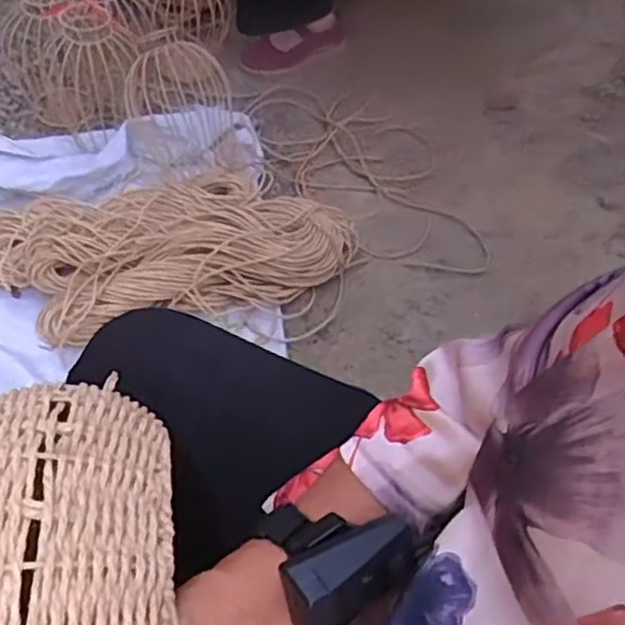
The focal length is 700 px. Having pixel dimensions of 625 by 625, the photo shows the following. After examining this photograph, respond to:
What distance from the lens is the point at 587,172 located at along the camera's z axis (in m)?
1.36

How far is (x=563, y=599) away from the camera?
25.7 centimetres

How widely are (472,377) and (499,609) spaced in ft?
0.39

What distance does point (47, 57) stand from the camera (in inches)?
55.96

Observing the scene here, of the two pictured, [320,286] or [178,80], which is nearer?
[320,286]

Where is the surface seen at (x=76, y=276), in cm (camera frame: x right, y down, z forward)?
(-37.1, -5.7, 107.3)

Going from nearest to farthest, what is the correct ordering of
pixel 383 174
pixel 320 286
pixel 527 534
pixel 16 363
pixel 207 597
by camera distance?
pixel 527 534 < pixel 207 597 < pixel 16 363 < pixel 320 286 < pixel 383 174

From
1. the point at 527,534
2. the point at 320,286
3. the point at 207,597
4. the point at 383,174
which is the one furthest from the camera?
the point at 383,174

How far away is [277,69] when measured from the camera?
1.59 metres

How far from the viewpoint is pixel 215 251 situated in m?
1.10

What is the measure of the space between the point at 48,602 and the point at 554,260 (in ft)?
3.51

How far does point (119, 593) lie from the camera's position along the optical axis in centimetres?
32.4

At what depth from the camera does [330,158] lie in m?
1.37

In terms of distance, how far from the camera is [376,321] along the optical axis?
3.741 ft

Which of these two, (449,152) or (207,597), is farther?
(449,152)

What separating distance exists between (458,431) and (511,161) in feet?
3.56

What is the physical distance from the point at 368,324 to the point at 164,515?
78.9 cm

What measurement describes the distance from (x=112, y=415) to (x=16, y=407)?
54 mm

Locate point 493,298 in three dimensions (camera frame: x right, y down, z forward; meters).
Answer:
(0.299, -0.024, 1.168)

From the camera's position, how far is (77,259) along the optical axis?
1066mm

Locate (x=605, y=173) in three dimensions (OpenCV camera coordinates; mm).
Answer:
(565, -270, 1370)

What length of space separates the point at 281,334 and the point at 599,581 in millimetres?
862

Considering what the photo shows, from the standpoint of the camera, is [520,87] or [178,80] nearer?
[178,80]
